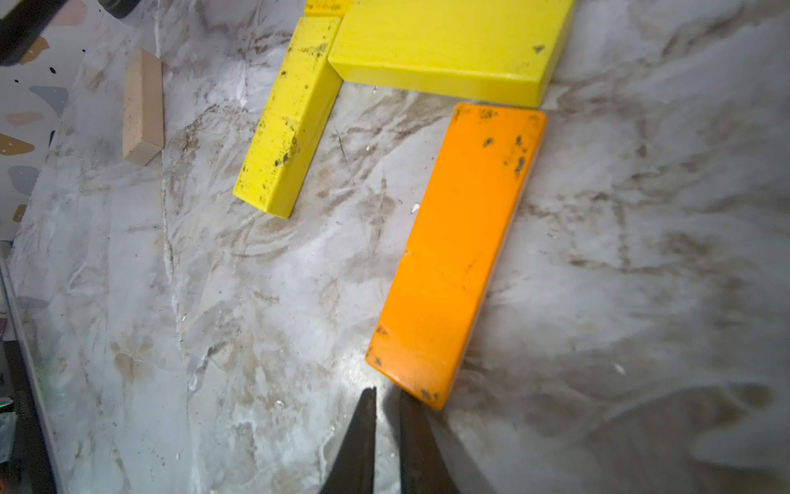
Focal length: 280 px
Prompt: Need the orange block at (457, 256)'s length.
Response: 86mm

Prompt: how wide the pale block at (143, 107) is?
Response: 32mm

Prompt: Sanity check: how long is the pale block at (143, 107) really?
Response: 94mm

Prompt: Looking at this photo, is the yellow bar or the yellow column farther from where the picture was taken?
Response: The yellow column

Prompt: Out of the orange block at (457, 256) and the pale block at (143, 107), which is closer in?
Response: The orange block

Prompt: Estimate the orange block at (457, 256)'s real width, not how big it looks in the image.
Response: 27mm

